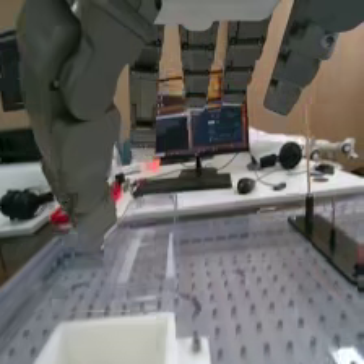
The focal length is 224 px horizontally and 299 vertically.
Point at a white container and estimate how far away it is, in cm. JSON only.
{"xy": [114, 335], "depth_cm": 19.3}
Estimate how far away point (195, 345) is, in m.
0.229
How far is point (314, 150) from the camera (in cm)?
239.7
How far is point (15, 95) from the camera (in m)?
1.213
